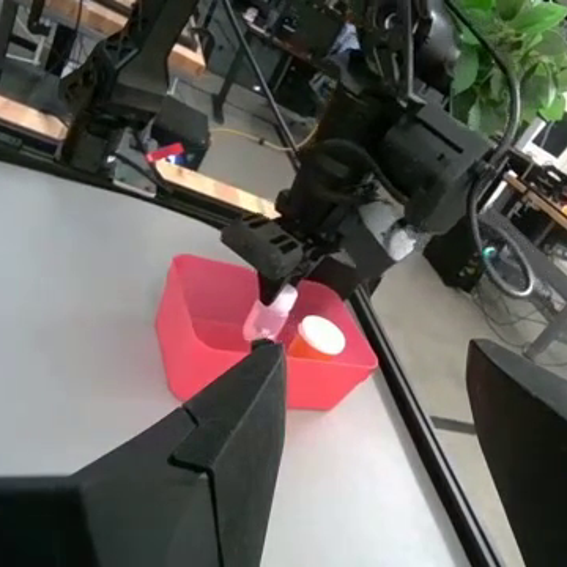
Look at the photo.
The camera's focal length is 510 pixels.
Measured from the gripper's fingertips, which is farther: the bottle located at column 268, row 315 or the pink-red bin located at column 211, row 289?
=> the pink-red bin
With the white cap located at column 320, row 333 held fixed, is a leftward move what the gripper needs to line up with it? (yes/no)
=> yes
